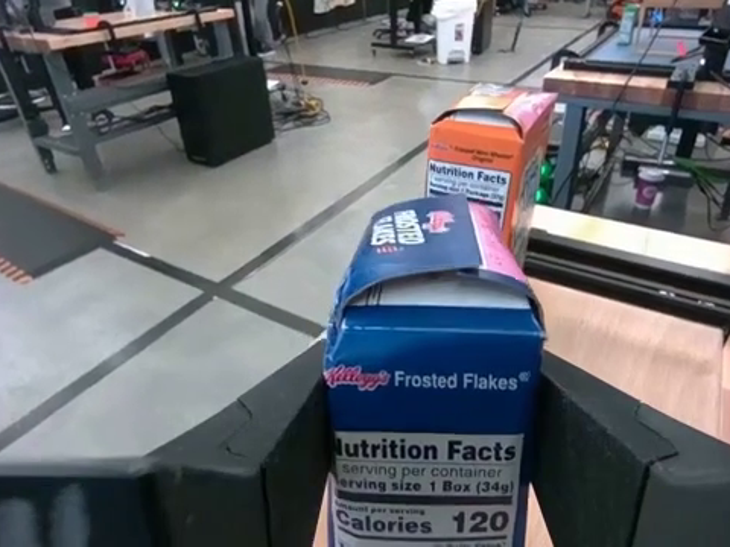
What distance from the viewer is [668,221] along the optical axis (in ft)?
6.79

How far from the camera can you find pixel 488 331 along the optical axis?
77 mm

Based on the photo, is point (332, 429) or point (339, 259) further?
point (339, 259)

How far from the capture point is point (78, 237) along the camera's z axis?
2544 mm

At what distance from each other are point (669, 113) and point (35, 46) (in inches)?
116.32

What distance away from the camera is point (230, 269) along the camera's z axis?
2224 mm

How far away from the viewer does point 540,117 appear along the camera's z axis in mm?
213

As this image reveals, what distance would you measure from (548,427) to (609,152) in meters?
2.69

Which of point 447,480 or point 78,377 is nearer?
point 447,480

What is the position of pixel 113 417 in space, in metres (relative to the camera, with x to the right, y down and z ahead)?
(-0.783, 0.449, 1.556)

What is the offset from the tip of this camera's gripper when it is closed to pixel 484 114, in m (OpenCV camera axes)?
(0.034, -0.084, 0.088)

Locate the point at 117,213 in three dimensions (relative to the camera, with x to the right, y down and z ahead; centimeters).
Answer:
(-135.6, -33.0, 275.8)

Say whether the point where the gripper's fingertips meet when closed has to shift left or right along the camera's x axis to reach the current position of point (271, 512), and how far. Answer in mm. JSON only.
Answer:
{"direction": "left", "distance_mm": 26}

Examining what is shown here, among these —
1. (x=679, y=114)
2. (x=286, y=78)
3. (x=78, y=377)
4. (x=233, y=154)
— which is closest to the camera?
(x=679, y=114)

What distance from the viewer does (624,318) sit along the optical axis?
27.7cm

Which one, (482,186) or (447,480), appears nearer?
(447,480)

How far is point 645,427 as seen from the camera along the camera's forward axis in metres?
0.07

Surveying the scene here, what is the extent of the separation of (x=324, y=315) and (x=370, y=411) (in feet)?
6.06

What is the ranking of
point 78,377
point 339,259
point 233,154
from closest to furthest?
point 78,377, point 339,259, point 233,154

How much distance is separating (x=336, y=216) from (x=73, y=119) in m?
1.69

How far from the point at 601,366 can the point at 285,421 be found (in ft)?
0.74

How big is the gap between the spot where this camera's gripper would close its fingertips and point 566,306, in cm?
20.9

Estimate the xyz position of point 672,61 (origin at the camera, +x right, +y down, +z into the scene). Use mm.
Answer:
(885, -609, 1370)

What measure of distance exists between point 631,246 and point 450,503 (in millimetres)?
614

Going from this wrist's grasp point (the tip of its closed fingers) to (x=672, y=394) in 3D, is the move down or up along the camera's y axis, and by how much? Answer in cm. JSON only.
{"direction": "down", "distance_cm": 3.8}

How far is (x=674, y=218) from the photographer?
207.3cm

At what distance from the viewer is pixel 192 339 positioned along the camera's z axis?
1842mm
